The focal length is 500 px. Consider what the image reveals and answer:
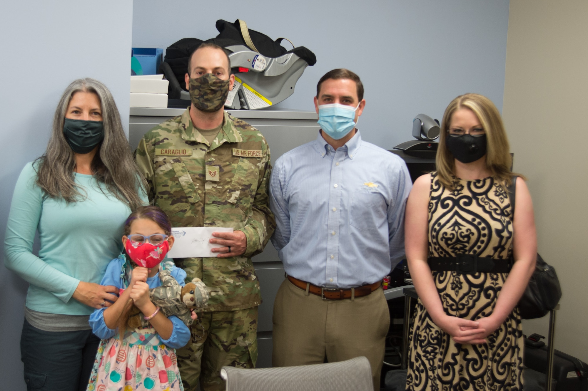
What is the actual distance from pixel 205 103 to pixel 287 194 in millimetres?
508

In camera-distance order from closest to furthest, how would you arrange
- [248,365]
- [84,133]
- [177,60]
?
[84,133], [248,365], [177,60]

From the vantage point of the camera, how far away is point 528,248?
182 centimetres

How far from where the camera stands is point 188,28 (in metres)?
3.10

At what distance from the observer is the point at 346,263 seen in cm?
205

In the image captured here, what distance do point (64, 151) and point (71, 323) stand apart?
608 millimetres

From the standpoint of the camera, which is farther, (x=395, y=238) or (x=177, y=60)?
(x=177, y=60)

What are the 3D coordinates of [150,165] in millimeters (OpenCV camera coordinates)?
(-593, -122, 2080)

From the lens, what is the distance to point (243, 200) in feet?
6.96

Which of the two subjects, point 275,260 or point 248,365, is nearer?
point 248,365

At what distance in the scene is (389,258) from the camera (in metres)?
2.15

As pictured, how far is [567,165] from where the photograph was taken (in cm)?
323

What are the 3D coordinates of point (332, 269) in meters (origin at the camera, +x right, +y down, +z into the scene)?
(0.16, 0.30, 2.04)

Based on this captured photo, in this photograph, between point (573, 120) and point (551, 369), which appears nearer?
point (551, 369)

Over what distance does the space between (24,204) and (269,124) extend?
1.30 m

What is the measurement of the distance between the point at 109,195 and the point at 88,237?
169 mm

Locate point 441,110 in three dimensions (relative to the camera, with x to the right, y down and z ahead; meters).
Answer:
(1.08, -0.63, 3.70)

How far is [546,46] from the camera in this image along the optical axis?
11.1 feet

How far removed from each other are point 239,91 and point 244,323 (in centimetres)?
123

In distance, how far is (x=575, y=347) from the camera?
3137mm

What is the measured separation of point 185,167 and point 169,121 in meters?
0.23

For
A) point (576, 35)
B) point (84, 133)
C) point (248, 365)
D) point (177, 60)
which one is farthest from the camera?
point (576, 35)

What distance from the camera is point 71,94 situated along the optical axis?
1798mm
